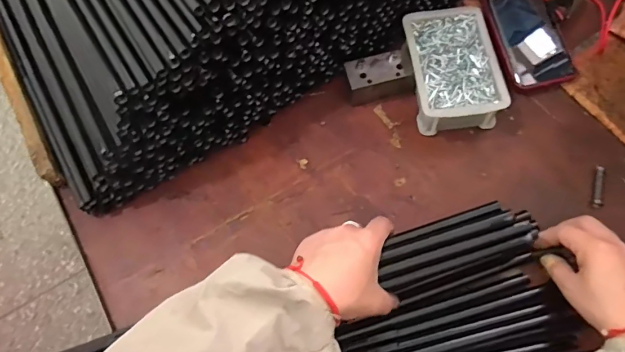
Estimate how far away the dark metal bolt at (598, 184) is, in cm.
46.1
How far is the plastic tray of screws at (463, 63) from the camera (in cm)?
50.8
